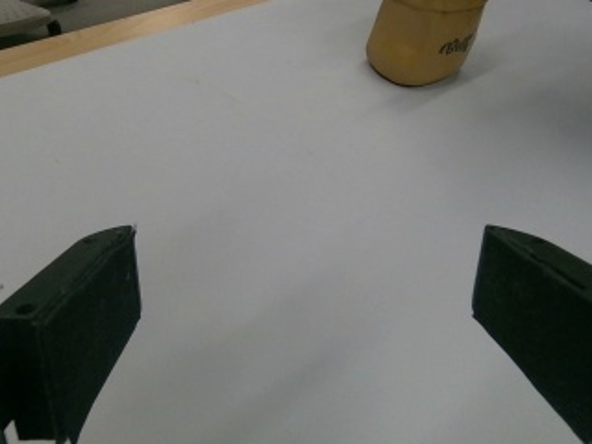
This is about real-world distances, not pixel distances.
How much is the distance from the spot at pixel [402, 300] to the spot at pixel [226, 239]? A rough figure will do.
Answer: Best guess: 0.10 m.
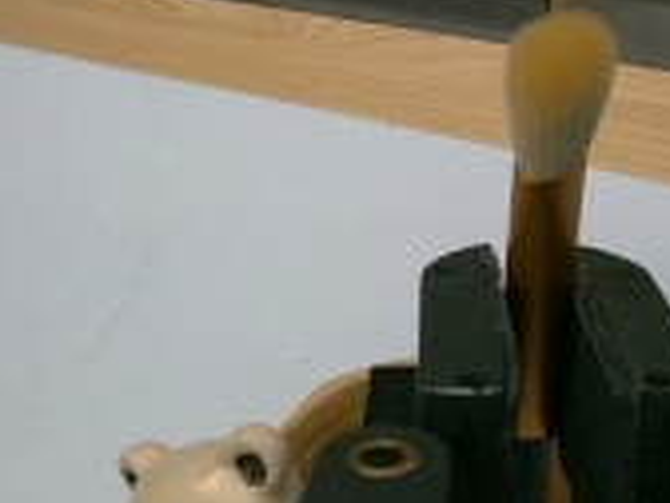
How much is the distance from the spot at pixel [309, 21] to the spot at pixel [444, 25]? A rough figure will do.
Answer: Best guess: 1.16 m.
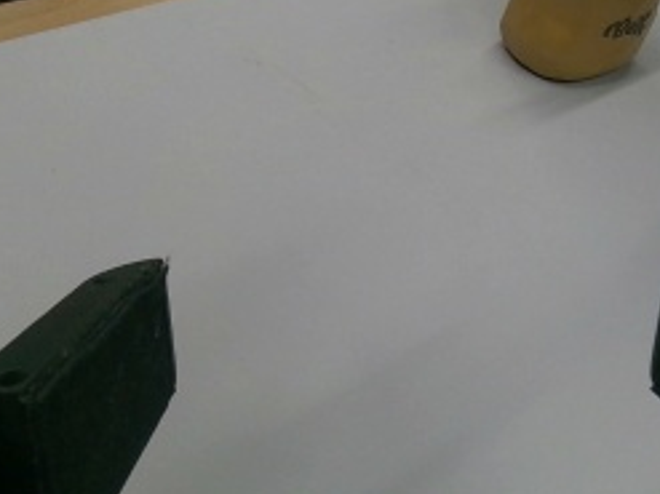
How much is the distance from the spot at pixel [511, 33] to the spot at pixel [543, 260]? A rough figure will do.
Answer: Best guess: 0.16 m.
